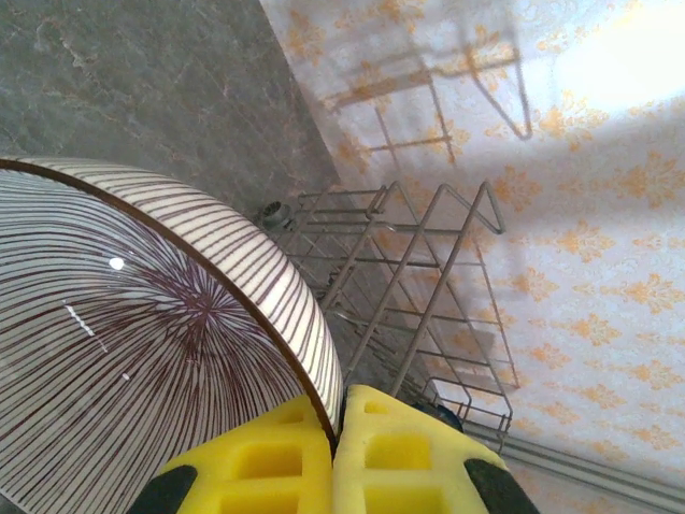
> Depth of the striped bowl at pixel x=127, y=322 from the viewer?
13.5 centimeters
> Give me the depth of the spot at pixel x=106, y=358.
13.2 centimeters
